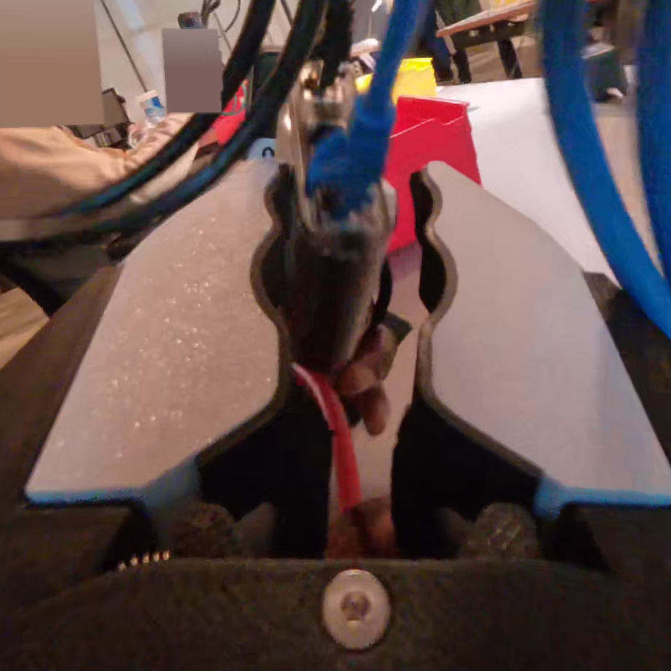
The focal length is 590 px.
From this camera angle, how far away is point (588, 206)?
0.09 meters

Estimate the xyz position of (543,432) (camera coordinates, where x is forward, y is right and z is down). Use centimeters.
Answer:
(7.3, 2.5, 1.0)

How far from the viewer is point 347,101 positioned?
14.3 centimetres

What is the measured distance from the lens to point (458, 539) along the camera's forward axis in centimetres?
24.2

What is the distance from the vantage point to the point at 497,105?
2.922 feet

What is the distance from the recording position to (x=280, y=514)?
25.2cm

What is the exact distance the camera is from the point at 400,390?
36.0 centimetres

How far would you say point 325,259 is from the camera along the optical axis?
0.467 ft

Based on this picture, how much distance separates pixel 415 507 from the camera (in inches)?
10.36

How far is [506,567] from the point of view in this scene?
5.8 centimetres
